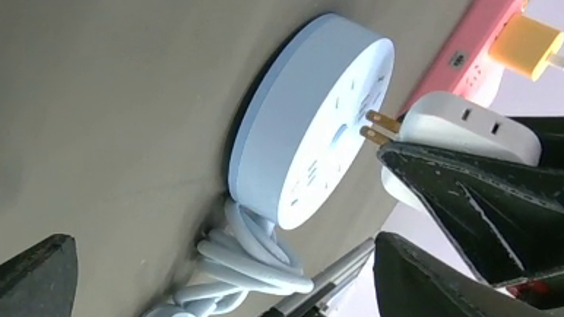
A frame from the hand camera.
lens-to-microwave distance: not in frame
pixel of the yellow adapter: (528, 46)
